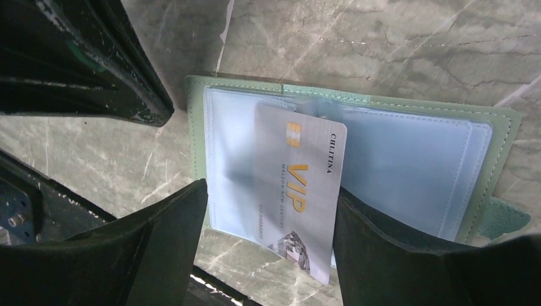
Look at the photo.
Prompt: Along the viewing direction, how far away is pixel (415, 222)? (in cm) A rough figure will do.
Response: 14 centimetres.

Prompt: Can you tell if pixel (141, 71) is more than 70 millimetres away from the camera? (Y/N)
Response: Y.

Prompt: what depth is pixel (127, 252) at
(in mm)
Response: 72 millimetres.

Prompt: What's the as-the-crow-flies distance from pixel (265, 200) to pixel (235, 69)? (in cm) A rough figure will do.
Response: 7 centimetres.

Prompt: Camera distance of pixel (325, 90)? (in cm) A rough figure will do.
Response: 14 centimetres.

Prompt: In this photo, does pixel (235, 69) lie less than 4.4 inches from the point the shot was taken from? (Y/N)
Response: N.

